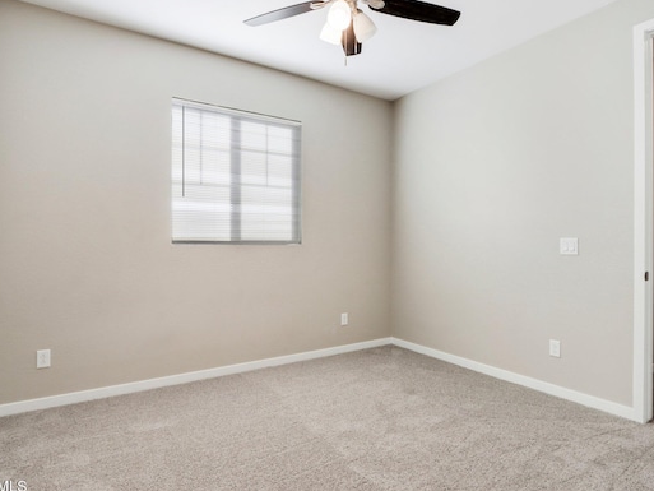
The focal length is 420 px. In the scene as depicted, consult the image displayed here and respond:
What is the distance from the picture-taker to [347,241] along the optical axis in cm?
428

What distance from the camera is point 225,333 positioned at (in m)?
3.56

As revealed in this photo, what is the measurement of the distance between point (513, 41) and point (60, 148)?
3393 millimetres

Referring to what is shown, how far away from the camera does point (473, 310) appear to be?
3651 mm

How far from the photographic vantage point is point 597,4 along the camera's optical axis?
105 inches

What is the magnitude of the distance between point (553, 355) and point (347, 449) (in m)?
1.76

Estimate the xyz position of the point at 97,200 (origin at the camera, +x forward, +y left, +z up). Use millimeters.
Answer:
(3024, 1617, 317)

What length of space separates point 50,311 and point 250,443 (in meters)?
1.66

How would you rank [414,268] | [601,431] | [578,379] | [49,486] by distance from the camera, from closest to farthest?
1. [49,486]
2. [601,431]
3. [578,379]
4. [414,268]

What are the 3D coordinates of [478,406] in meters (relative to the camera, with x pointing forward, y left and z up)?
(2.81, -1.03, -1.08)

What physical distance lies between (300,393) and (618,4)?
11.1 feet

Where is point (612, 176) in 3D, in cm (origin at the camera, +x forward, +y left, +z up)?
(267, -187, 45)

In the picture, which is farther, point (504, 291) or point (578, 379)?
point (504, 291)

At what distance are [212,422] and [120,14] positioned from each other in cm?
278

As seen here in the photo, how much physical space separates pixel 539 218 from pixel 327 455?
2279 mm

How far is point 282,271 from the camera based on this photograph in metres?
3.87

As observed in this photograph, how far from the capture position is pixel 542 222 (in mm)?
3113

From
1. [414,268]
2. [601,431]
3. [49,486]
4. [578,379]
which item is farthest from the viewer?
[414,268]

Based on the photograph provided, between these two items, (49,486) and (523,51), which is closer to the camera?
(49,486)

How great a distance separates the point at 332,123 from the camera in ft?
13.7

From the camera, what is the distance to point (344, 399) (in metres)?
2.97

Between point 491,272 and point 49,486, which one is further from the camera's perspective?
point 491,272

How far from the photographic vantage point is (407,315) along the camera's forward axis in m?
4.39
